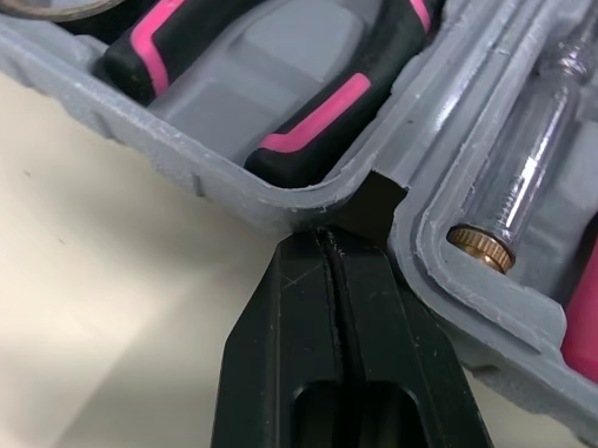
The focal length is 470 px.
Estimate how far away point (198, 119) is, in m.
0.104
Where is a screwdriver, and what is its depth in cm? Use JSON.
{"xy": [504, 195], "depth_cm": 9.7}
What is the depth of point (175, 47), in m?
0.103
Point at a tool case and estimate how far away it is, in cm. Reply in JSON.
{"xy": [429, 142], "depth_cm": 9.2}
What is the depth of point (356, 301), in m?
0.069
